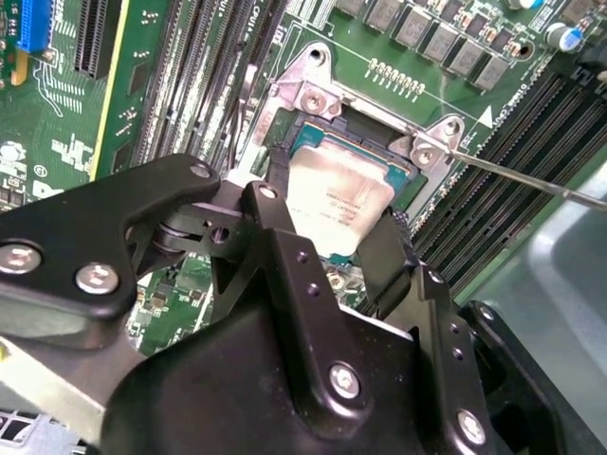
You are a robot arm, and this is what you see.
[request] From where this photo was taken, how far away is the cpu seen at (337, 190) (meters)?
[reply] 0.146 m
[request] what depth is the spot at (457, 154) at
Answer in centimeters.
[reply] 13.3 cm
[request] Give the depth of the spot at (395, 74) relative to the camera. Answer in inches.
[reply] 5.1 in
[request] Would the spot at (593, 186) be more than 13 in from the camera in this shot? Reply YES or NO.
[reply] NO
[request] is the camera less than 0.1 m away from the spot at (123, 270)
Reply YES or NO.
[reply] YES
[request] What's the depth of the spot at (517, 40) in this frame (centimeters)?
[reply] 12.2 cm
